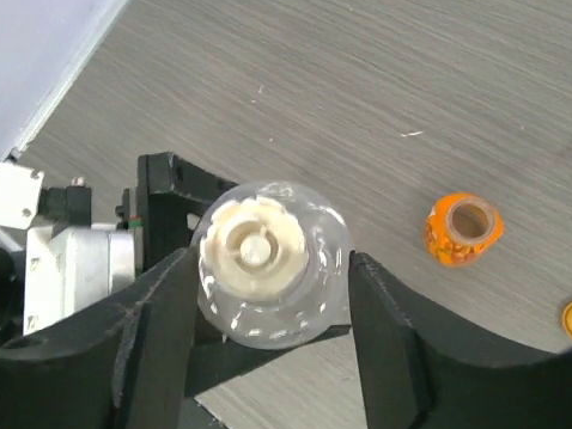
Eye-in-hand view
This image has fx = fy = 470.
Between the spot at pixel column 304, row 34 and the spot at pixel column 126, row 384, the nearer to the camera turns out to be the spot at pixel column 126, row 384.
The spot at pixel column 466, row 80 lies at a distance from the spot at pixel column 126, row 384 of about 52 centimeters.
In this image, the depth of the spot at pixel column 446, row 17 is roughly 53 centimeters.
The spot at pixel column 305, row 118 appears at a camera distance of 55 centimeters.
In this image, the depth of the spot at pixel column 280, row 121 is roughly 55 centimeters.
